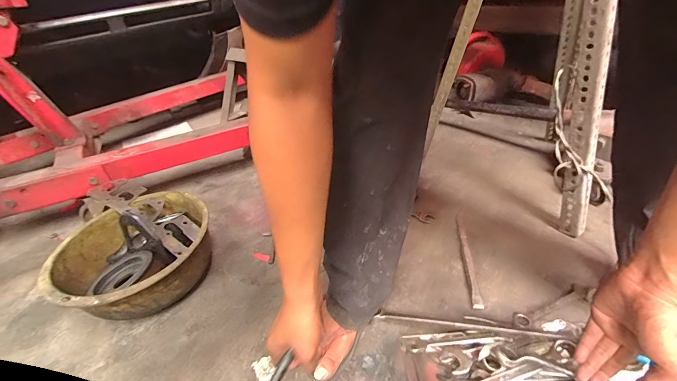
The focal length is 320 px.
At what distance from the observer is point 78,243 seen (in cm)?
69.3

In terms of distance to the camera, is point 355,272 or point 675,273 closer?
point 675,273

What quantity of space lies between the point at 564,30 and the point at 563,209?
481 millimetres

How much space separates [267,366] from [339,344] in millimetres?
135

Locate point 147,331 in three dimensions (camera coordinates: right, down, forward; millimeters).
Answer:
(-379, 280, 634)

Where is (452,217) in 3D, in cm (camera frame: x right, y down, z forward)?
(28.8, 6.9, 80.9)

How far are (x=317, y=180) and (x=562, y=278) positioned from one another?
0.58 m

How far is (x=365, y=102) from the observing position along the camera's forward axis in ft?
1.26

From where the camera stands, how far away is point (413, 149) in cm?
46.6

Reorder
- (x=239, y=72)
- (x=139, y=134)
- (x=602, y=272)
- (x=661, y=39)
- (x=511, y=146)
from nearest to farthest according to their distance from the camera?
(x=661, y=39) < (x=602, y=272) < (x=511, y=146) < (x=239, y=72) < (x=139, y=134)

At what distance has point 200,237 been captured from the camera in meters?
0.65

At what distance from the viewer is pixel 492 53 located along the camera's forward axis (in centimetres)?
138.6

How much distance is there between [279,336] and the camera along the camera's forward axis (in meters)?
0.40

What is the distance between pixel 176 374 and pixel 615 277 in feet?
2.17

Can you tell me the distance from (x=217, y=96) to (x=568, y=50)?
1.42 metres

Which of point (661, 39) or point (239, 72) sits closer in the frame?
point (661, 39)

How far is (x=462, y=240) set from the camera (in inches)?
28.54

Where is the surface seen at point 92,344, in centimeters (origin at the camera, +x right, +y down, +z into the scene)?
(-47.8, 29.9, 62.1)

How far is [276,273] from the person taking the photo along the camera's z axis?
0.72 metres

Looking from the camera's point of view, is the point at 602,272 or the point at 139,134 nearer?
the point at 602,272

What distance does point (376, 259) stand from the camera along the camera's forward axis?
54.2 cm

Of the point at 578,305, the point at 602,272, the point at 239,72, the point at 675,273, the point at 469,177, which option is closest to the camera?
the point at 675,273

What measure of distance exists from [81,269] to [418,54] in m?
0.79
